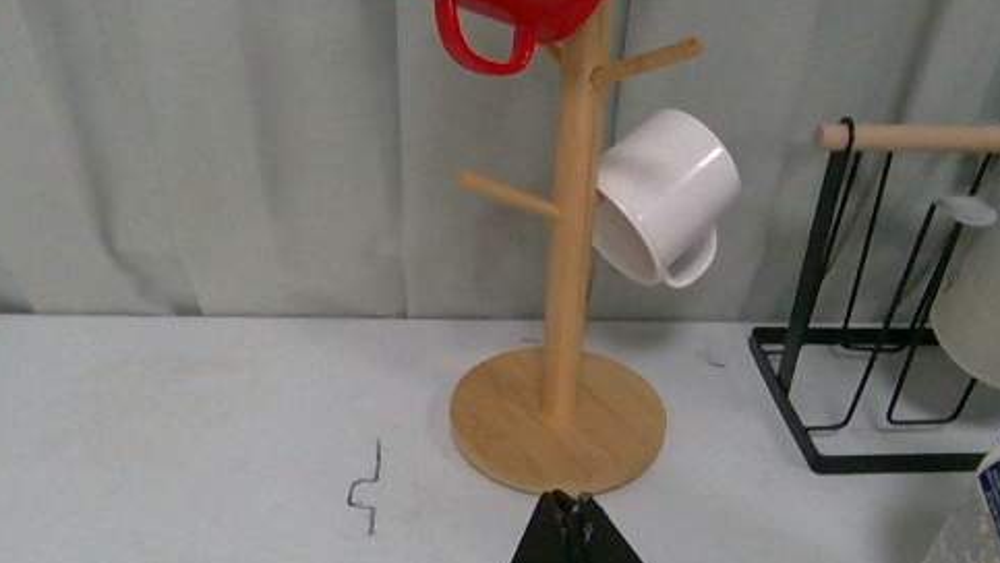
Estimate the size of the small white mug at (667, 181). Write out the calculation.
Real size ≈ 9.1 cm
Endpoints: (630, 279), (692, 116)
Apparent size = √((692 - 630)² + (279 - 116)²) = 174 px
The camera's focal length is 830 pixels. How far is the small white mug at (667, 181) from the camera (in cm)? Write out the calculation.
Distance = focal length · real size / apparent size = 830 · 9.1 / 174 = 43.4 cm
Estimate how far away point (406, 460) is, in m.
0.462
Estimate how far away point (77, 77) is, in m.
0.456
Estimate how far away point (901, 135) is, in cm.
41.8
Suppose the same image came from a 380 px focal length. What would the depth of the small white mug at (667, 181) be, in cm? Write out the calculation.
Distance = focal length · real size / apparent size = 380 · 9.1 / 174 = 19.9 cm
